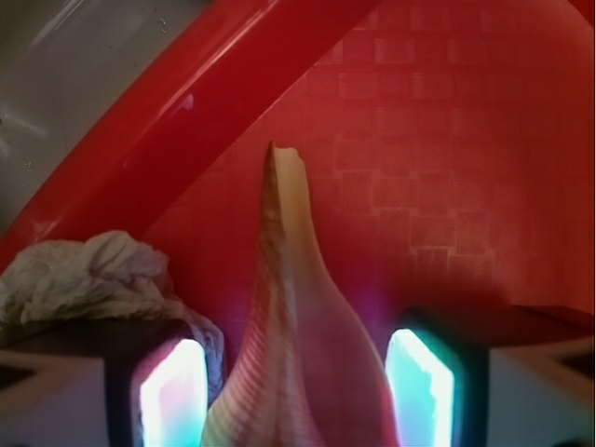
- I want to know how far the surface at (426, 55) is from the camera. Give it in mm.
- 78 millimetres
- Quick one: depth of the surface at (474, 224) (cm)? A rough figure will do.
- 8 centimetres
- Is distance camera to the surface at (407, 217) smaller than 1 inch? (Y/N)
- N
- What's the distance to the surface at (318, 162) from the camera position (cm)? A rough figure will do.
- 8 centimetres
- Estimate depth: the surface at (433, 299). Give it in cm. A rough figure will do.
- 8 centimetres
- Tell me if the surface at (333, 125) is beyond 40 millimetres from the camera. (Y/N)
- Y
